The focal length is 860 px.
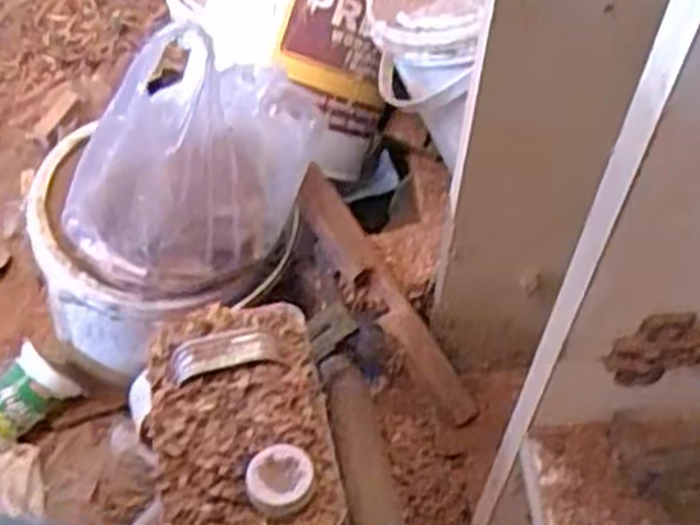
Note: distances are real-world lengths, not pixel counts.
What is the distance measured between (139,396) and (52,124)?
468mm

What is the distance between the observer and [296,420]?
53.4cm

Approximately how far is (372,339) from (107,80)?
70.4cm

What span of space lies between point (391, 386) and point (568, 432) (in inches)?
12.54

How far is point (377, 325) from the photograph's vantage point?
2.227ft

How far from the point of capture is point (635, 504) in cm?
37.7

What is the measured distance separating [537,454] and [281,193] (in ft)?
1.213

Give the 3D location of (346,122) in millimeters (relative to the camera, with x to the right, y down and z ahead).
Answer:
(-2, -121, 756)

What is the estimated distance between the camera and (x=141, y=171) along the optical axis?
0.610 metres

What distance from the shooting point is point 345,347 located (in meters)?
0.702

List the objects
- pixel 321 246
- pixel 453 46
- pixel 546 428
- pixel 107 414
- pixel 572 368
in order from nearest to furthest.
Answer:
pixel 572 368 → pixel 546 428 → pixel 453 46 → pixel 321 246 → pixel 107 414

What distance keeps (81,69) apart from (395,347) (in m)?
0.758

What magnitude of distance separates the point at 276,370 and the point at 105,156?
0.662ft

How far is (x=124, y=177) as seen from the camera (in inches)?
24.45

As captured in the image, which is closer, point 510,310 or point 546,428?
point 546,428

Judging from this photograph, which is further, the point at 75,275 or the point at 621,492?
the point at 75,275

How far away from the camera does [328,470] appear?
0.519m

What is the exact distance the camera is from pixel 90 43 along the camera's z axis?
1257 mm

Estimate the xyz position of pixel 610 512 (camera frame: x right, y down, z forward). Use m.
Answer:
(0.116, 0.111, 0.375)

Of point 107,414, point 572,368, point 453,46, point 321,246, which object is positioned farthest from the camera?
point 107,414

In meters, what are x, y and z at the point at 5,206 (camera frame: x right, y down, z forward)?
(-0.413, -0.066, 1.054)

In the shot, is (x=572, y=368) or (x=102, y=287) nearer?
(x=572, y=368)

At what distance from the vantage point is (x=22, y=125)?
1134 millimetres
